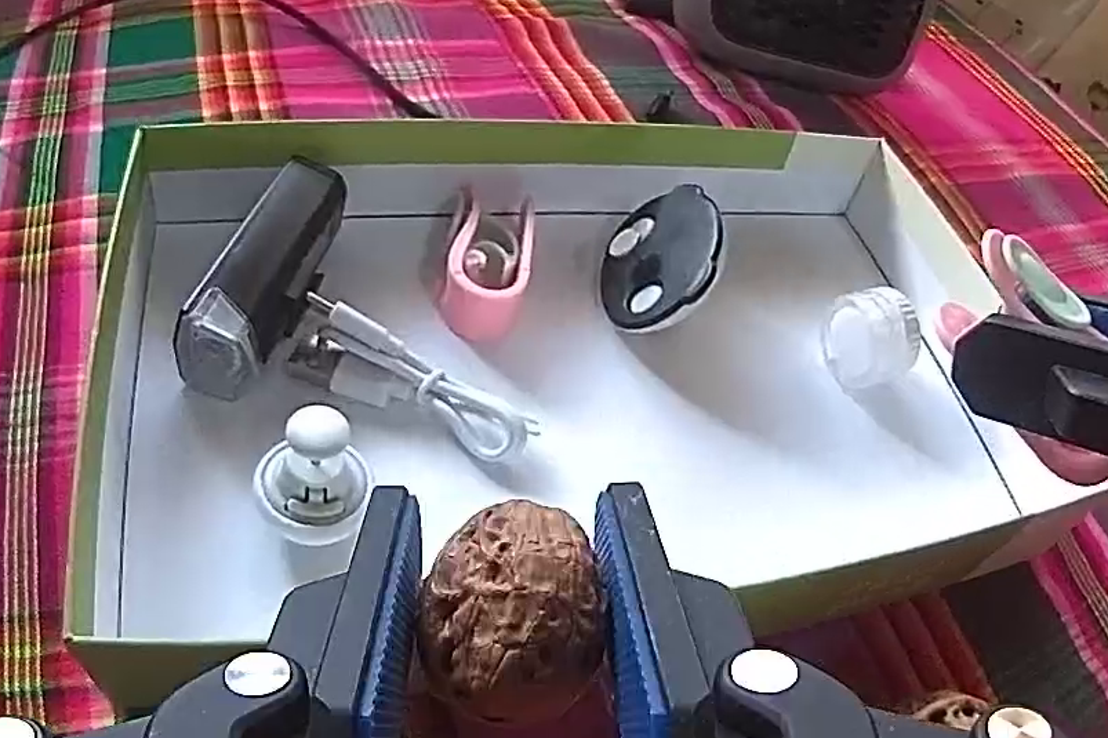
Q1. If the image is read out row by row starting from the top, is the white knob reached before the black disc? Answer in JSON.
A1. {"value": "no"}

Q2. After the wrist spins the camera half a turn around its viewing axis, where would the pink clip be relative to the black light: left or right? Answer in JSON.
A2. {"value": "left"}

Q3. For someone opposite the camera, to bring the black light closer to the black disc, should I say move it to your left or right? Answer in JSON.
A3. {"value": "left"}

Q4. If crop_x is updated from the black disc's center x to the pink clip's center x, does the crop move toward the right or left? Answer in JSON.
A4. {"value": "left"}

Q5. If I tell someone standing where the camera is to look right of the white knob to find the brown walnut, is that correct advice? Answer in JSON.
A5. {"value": "yes"}

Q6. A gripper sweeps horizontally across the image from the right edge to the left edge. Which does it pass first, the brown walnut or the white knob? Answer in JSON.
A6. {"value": "the brown walnut"}

